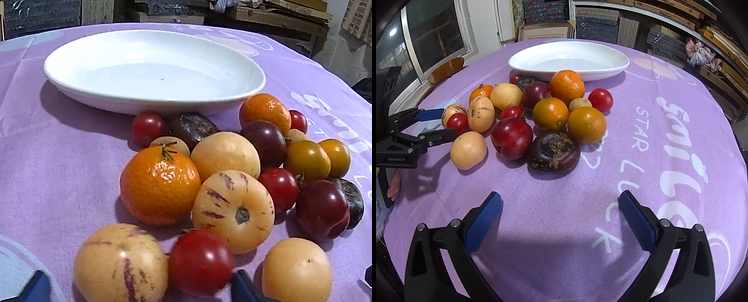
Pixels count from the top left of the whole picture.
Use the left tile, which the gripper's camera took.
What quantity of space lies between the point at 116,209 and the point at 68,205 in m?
0.032

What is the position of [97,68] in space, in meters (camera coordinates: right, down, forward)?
(-0.109, -0.110, 0.319)

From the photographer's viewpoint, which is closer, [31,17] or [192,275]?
[192,275]

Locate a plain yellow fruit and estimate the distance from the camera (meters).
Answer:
(297, 277), 0.109 meters

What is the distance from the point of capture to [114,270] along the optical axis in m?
0.095

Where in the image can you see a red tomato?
[200,262]

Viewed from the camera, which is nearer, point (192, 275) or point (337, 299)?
point (192, 275)

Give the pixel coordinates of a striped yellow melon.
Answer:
[121,270]

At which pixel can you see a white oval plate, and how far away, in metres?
(155, 82), 0.300 metres

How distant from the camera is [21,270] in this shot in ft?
0.369

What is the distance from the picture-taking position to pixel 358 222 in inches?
6.52

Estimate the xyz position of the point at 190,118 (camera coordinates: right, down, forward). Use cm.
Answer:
(0.4, -2.6, 21.2)

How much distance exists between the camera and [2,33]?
93.4 centimetres

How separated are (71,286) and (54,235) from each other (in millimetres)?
36

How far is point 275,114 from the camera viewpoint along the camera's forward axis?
214mm

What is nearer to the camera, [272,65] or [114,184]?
[114,184]

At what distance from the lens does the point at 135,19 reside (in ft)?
4.227

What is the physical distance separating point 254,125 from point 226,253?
11.1cm

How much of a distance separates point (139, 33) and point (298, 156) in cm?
31.6

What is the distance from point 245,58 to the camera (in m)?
0.348

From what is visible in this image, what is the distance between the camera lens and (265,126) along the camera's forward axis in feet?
0.631
